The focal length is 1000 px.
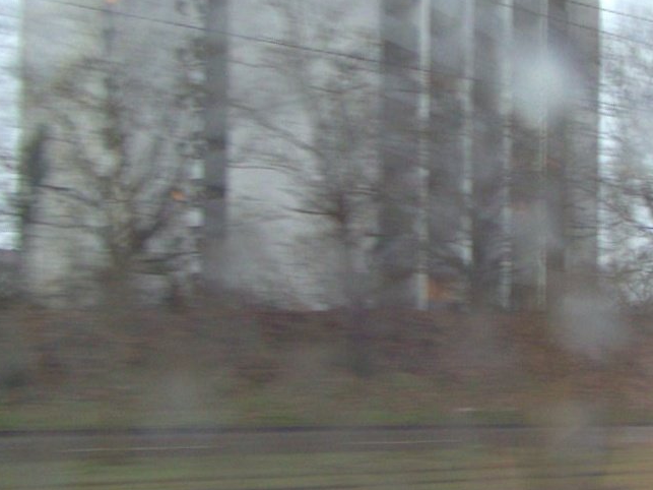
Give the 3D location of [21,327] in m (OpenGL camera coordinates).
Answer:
(-7.97, -2.13, -26.63)

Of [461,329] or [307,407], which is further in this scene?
[461,329]

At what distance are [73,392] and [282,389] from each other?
561 cm

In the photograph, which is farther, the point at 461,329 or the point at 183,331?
the point at 461,329

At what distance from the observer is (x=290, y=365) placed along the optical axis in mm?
28367

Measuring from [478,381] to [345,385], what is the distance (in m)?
4.78

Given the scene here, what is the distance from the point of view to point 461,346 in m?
32.5

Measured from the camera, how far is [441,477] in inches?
472

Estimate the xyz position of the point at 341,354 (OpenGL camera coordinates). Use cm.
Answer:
(47, -313, -2966)

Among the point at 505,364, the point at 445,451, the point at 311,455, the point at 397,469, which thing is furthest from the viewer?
the point at 505,364

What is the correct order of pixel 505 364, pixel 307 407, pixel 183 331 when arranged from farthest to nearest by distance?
pixel 505 364 > pixel 183 331 > pixel 307 407

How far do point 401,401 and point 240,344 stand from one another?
490 cm

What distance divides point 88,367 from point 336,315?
9010 mm

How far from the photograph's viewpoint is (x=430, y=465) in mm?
13500

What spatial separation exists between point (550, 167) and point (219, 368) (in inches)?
843

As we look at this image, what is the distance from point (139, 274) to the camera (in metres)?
30.6

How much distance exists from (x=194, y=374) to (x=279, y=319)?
472cm

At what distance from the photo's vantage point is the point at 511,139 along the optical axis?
22.4 ft

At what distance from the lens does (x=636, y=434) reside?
20006 mm

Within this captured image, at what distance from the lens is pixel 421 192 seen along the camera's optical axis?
2785 cm

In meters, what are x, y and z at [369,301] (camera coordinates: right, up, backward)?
(1.47, -1.87, -34.01)

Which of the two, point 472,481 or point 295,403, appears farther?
point 295,403

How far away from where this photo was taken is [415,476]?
12.0 metres
